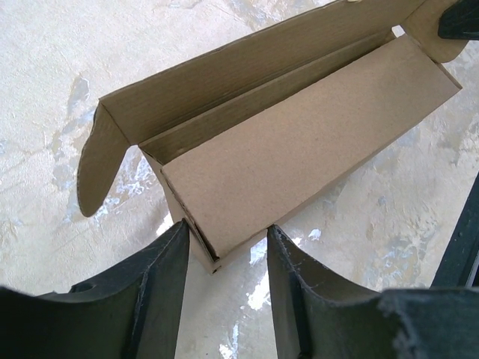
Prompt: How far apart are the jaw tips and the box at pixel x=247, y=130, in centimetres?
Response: 5.1 centimeters

